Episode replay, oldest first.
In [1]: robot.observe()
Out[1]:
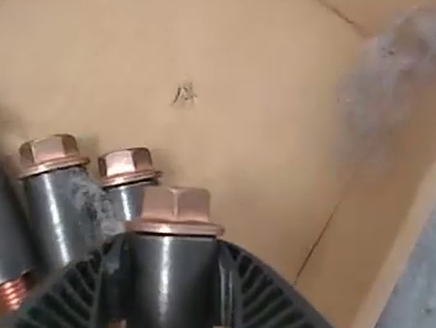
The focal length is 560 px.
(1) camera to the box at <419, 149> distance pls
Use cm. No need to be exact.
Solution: Roughly 17 centimetres
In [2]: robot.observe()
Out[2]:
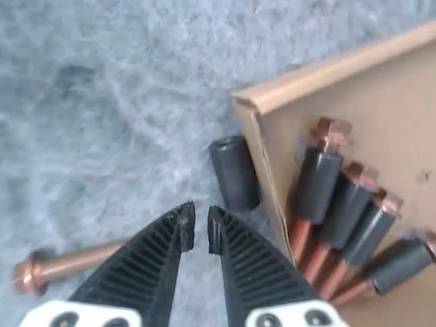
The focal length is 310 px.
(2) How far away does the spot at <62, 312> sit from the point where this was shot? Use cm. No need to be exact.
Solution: Roughly 7 centimetres
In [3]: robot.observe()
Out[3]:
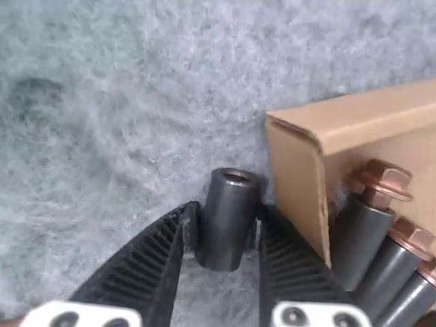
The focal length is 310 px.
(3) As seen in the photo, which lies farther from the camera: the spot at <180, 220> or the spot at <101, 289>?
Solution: The spot at <180, 220>
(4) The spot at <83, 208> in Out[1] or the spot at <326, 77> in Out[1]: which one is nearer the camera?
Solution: The spot at <83, 208> in Out[1]
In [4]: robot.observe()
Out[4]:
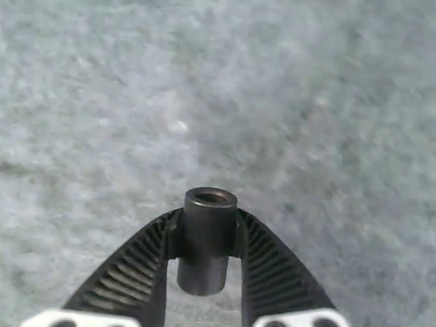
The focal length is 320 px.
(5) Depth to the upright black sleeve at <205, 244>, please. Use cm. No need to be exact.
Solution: Roughly 11 centimetres
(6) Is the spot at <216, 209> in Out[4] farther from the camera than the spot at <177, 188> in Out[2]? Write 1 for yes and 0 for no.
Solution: 0
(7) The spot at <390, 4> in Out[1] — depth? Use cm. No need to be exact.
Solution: Roughly 17 centimetres
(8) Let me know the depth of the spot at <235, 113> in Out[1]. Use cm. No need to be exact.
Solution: Roughly 18 centimetres
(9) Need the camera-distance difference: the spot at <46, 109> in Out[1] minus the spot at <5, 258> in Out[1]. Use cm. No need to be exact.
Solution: Roughly 2 centimetres
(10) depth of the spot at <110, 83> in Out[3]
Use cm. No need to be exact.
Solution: Roughly 10 centimetres
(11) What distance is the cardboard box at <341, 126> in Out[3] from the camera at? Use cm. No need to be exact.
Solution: Roughly 7 centimetres
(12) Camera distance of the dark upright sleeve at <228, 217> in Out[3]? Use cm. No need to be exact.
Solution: Roughly 10 centimetres
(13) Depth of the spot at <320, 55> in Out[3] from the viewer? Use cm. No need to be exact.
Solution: Roughly 11 centimetres
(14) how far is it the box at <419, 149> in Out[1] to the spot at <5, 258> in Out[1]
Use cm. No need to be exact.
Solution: Roughly 12 centimetres
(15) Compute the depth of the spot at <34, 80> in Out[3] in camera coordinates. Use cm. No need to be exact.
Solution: Roughly 9 centimetres
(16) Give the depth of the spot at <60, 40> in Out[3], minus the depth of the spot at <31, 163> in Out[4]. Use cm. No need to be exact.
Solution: -5 centimetres
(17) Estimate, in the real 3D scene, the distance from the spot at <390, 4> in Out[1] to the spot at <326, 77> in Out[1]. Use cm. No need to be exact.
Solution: Roughly 3 centimetres
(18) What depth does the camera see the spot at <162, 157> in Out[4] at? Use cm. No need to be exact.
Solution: Roughly 14 centimetres
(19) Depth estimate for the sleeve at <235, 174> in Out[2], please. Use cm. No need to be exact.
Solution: Roughly 14 centimetres
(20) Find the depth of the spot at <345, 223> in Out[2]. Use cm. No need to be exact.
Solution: Roughly 15 centimetres
